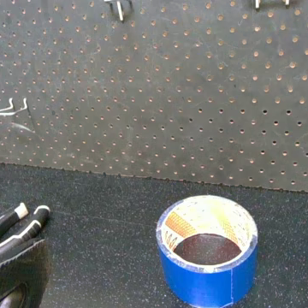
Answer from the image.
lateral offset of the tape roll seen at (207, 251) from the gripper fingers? That's 0.9 in to the right.
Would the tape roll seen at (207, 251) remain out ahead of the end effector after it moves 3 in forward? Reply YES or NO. YES
